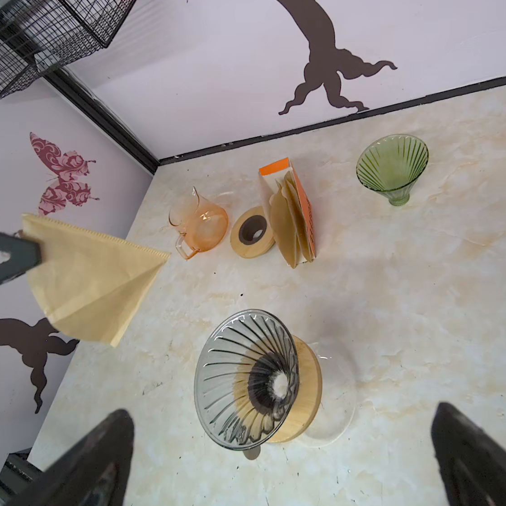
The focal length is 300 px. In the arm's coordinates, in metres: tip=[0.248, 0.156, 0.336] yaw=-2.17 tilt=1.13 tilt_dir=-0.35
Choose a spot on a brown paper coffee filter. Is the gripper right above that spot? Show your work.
Brown paper coffee filter: pixel (93, 278)
Spot straight below the gripper: (414, 456)
Gap right in the image: about -0.170 m
Gap up in the image: about 0.102 m
Image right, in the arm's axes = (cos(yaw), sin(yaw)) = (cos(-2.17), sin(-2.17)) = (-0.564, -0.826)
Image up, in the arm's axes = (-sin(yaw), cos(yaw)) = (0.826, -0.564)
Move = gap right * image right + gap up * image up = -0.170 * (-0.564, -0.826) + 0.102 * (0.826, -0.564) = (0.180, 0.083) m
Goal = tip + move = (0.248, 0.156) + (0.180, 0.083) = (0.428, 0.239) m
Length of the move = sqrt(0.180^2 + 0.083^2) = 0.198 m
Lined up (within 0.02 m)? 0.198 >= 0.02, so no
